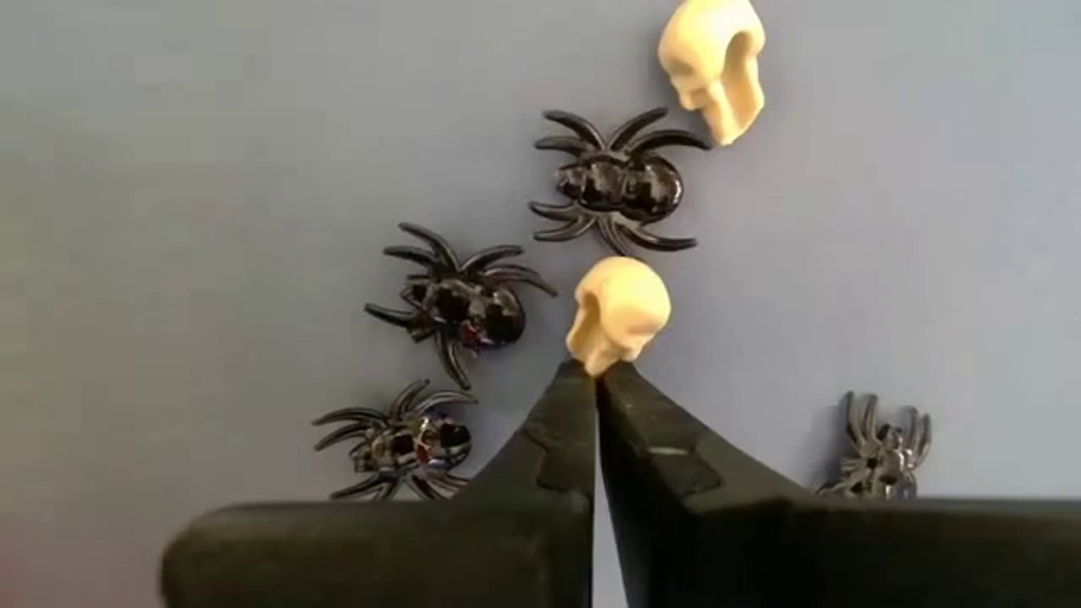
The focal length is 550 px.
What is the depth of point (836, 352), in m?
0.119
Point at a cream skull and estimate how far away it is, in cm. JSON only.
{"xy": [593, 358], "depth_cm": 10.2}
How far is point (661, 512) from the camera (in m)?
0.064
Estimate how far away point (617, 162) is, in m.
0.101
